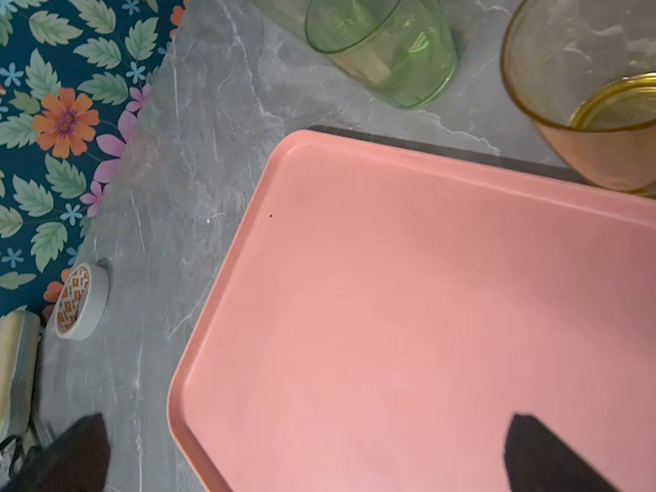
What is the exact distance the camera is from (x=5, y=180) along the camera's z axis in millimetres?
606

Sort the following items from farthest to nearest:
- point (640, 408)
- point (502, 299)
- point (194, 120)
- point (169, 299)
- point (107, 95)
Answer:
point (107, 95), point (194, 120), point (169, 299), point (502, 299), point (640, 408)

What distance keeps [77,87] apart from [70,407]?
0.45 m

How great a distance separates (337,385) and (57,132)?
0.62m

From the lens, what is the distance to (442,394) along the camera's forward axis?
0.826ft

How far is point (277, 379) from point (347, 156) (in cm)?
17.2

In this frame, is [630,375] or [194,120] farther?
[194,120]

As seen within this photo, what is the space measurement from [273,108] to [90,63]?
1.393 ft

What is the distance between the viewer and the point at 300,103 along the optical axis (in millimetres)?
403

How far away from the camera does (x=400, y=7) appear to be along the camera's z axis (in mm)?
229

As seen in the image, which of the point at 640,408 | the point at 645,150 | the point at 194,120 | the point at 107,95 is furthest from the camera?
the point at 107,95

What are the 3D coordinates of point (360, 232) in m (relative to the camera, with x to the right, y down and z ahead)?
(0.024, -0.011, 0.314)

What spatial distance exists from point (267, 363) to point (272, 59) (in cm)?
30.7

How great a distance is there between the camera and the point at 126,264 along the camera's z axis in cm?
52.8

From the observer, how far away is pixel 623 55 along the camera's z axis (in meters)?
0.21

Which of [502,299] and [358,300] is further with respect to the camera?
[358,300]

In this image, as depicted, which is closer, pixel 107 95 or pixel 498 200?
pixel 498 200

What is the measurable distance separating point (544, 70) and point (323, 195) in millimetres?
186

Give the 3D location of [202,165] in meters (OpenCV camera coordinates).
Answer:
(-0.147, -0.090, 0.481)

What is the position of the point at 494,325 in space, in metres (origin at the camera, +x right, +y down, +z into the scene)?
(0.091, 0.039, 0.244)

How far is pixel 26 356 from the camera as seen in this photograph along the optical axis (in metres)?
0.60

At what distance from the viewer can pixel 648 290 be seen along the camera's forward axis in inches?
8.17

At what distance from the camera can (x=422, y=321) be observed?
269 millimetres
